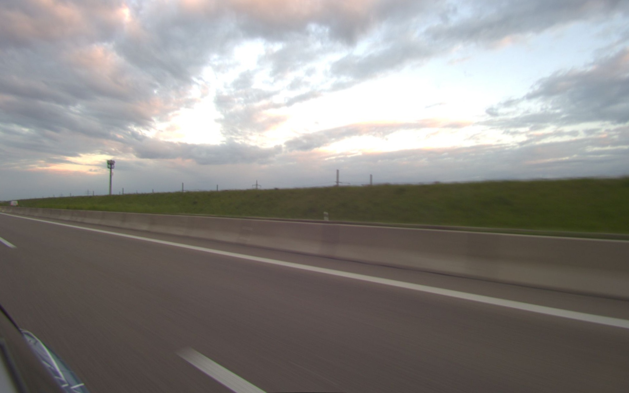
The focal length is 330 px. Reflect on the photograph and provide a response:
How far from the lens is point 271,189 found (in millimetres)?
49933

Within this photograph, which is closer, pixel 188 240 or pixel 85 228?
pixel 188 240

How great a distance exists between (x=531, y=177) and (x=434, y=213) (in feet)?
29.2

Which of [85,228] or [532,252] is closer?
[532,252]

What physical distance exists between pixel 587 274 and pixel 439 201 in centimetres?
2579

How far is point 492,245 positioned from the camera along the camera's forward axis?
5775 mm

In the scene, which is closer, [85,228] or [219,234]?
[219,234]

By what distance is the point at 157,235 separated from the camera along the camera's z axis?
44.8 ft

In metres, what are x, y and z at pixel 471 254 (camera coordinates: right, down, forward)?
(2.99, 1.06, 6.04)

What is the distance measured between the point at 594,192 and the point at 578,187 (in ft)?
3.97

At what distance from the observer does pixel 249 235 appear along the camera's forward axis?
10323mm

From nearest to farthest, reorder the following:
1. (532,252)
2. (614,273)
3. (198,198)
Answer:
(614,273) → (532,252) → (198,198)

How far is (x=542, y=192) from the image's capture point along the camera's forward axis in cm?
2544

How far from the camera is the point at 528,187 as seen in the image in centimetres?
2656

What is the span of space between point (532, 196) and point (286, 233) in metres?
24.1

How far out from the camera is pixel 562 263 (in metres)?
5.10

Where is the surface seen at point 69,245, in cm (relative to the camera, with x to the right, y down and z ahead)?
(-816, 166, 1111)

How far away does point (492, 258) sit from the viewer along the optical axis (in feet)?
18.9

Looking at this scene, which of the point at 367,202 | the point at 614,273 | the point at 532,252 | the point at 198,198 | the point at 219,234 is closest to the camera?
the point at 614,273

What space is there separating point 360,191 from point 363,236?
99.4 feet

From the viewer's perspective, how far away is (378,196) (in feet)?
114

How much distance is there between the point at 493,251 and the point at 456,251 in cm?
61

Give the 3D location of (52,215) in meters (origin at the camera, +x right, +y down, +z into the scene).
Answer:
(-22.35, 1.75, 28.47)
